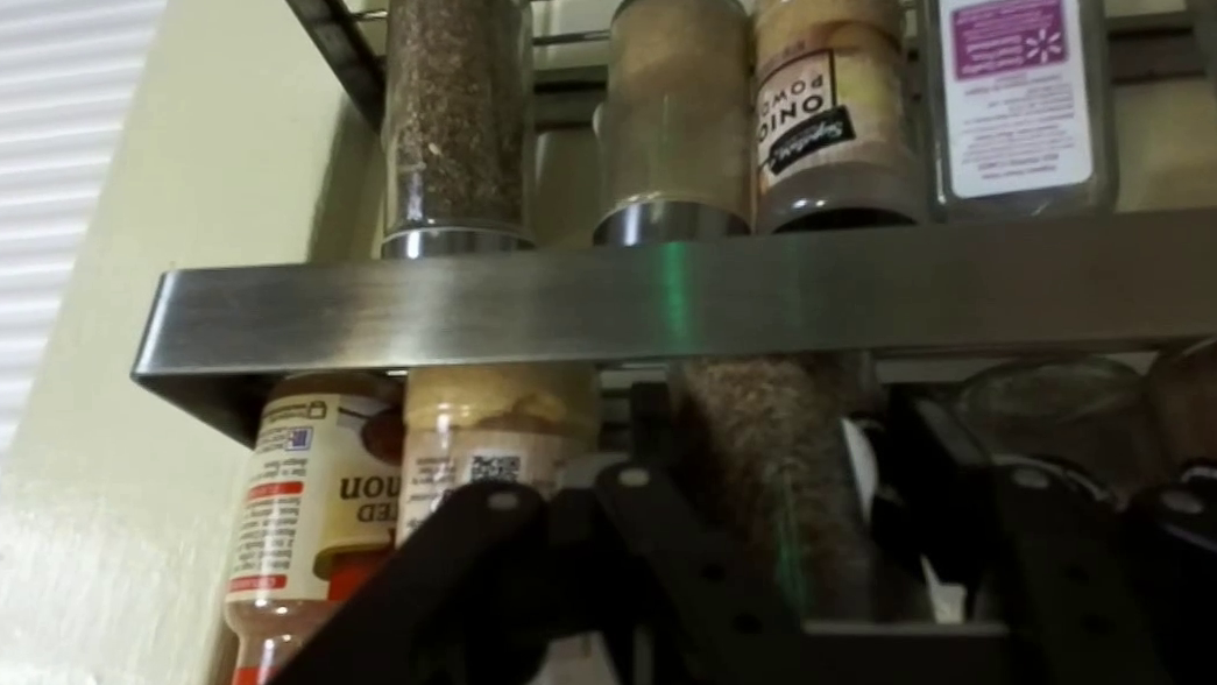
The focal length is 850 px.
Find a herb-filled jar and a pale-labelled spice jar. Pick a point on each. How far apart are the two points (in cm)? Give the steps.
Herb-filled jar: pixel (460, 154), depth ≈ 23.3 cm
Pale-labelled spice jar: pixel (839, 174), depth ≈ 21.1 cm
Gap in the image plane ≈ 9.8 cm
Depth gap = 23.3 - 21.1 = 2.2 cm
Distance = √(gap in the image plane² + depth gap²) = √(9.8² + 2.2²) = 10.0 cm
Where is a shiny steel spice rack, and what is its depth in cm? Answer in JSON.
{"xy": [1154, 55], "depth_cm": 26.3}
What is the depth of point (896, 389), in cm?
16.2
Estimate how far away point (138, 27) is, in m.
0.474
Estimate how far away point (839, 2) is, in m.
0.232
